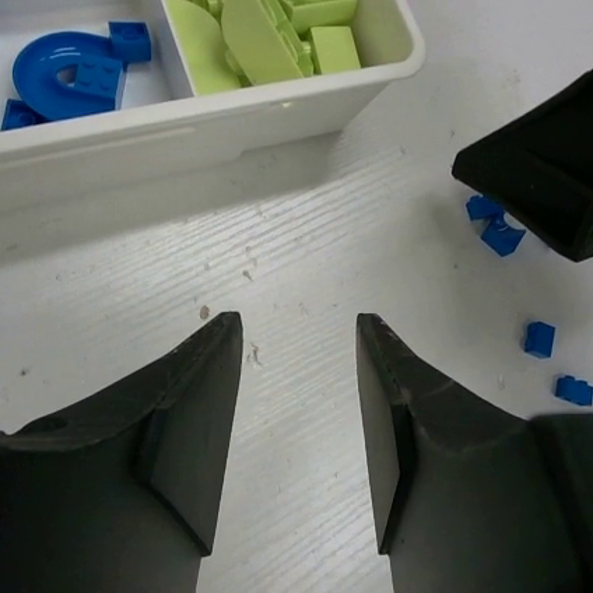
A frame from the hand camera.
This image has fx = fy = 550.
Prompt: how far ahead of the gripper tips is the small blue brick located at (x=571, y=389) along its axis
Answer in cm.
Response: 3.9 centimetres

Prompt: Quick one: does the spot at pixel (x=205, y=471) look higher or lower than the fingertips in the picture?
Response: Lower

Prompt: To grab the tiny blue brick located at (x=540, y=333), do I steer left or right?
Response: Right

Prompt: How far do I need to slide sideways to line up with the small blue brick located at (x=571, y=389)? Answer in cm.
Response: Right 12.5 centimetres

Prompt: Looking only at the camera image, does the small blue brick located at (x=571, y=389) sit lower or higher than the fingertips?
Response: Lower

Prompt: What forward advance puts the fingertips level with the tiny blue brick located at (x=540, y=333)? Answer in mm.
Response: 60 millimetres

